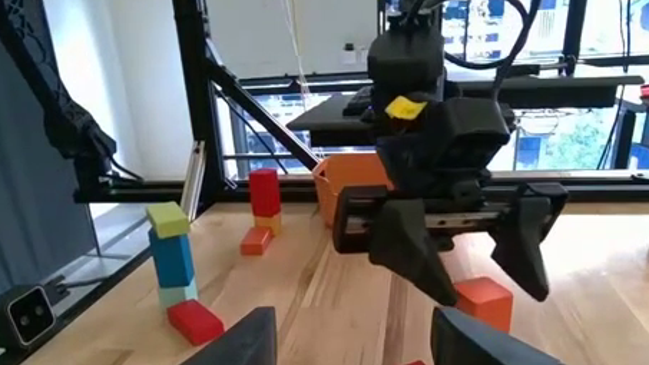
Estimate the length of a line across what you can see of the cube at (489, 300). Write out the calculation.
True size: about 4.0 cm
Edge pixels: (456, 285), (512, 311)
Apparent size = sqrt((512 - 456)^2 + (311 - 285)^2) = 62 px
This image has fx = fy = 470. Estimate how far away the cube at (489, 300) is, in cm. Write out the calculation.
Depth = focal length * true size / apparent size = 470 * 4.0 / 62 = 30.3 cm
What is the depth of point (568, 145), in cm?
328.7
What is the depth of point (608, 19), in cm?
309.8
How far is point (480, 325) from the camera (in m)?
0.093
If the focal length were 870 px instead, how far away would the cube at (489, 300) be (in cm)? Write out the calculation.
Depth = focal length * true size / apparent size = 870 * 4.0 / 62 = 56.1 cm
